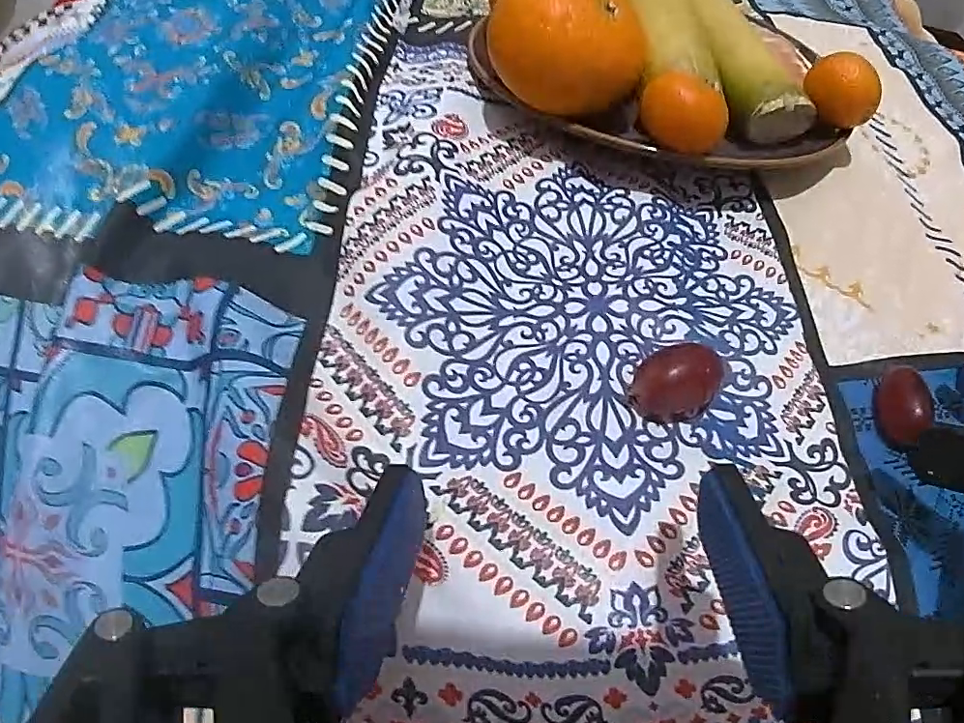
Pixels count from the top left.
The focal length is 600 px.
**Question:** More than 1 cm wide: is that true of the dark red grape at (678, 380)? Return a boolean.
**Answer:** True

